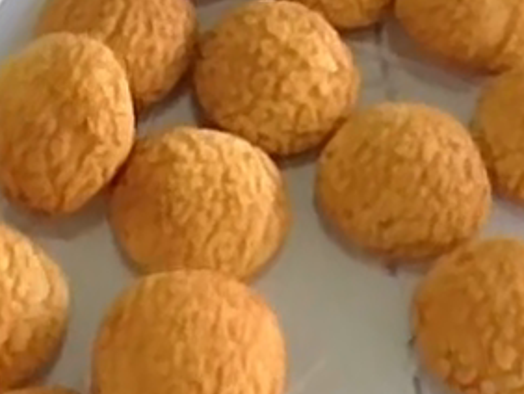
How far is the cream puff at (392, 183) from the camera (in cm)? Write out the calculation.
Edge pixels: (313, 189), (491, 187)
True size ≈ 7.4 cm
Apparent size = √((491 - 313)² + (189 - 187)²) = 178 px
Focal length ≈ 1340 px
Distance from the camera = focal length · true size / apparent size = 1340 · 7.4 / 178 = 55.7 cm
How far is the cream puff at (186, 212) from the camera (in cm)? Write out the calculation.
Edge pixels: (108, 205), (287, 206)
True size ≈ 7.2 cm
Apparent size = √((287 - 108)² + (206 - 205)²) = 179 px
Distance from the camera = focal length · true size / apparent size = 1340 · 7.2 / 179 = 53.9 cm
